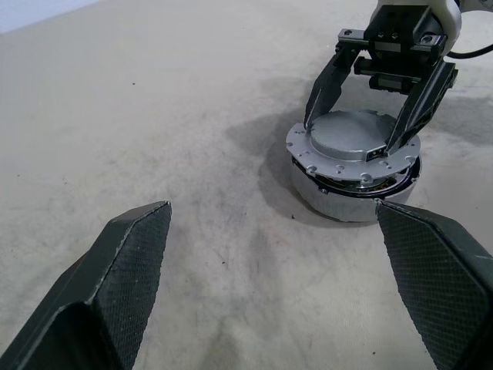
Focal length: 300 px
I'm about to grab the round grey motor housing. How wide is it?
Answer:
8.7cm
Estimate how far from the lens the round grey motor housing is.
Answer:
18.7cm
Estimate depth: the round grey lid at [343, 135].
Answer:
20.8cm
